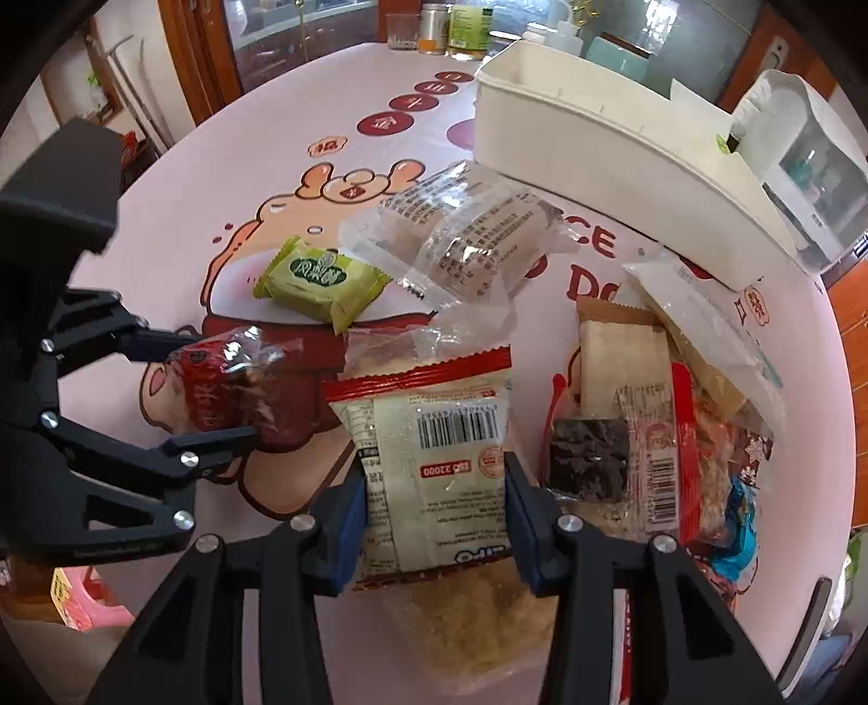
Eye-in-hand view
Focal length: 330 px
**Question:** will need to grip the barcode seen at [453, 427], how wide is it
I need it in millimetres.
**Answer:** ~11 mm

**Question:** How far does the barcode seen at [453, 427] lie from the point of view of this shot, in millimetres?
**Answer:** ~103 mm

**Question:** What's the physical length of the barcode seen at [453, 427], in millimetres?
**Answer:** ~25 mm

